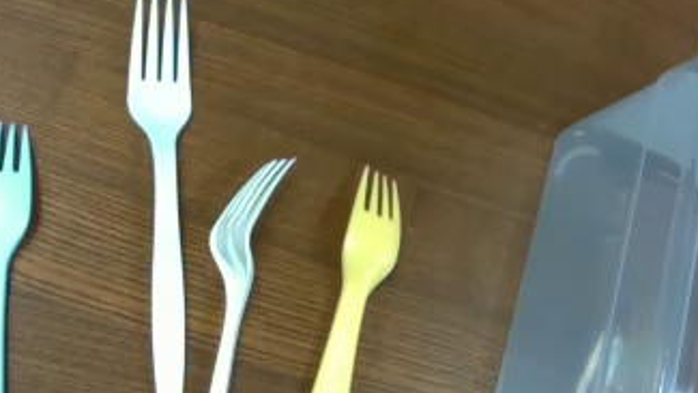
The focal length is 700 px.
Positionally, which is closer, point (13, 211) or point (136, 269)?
point (13, 211)

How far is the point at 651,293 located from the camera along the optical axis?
0.886 feet

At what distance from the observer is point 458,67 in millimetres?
365

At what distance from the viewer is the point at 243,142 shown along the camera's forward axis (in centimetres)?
30.6

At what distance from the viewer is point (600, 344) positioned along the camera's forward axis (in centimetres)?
28.6

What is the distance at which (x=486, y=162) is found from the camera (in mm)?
359

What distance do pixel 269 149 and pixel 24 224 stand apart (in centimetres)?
11.1

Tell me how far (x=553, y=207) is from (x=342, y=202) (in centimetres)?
10.7

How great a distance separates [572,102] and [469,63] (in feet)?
0.206

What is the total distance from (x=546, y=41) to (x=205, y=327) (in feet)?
0.783

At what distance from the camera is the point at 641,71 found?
418mm

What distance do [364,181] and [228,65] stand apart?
3.15 inches

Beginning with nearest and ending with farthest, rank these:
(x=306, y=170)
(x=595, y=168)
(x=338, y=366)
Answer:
(x=338, y=366) < (x=306, y=170) < (x=595, y=168)

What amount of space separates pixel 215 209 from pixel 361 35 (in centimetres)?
11.5

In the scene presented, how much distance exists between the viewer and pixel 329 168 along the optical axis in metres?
0.321

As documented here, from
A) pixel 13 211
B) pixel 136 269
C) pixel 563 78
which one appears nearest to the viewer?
pixel 13 211

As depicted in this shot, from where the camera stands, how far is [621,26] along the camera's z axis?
42.0 cm

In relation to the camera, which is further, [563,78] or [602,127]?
[563,78]

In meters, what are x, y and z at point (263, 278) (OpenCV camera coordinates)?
(-0.037, 0.035, 0.295)

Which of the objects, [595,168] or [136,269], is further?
[595,168]

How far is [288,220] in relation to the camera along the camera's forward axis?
30.7 cm

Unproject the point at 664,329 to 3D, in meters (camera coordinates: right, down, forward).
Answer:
(0.106, 0.046, 0.256)

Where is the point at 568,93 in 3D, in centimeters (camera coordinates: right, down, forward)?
(11.2, -5.3, 39.2)
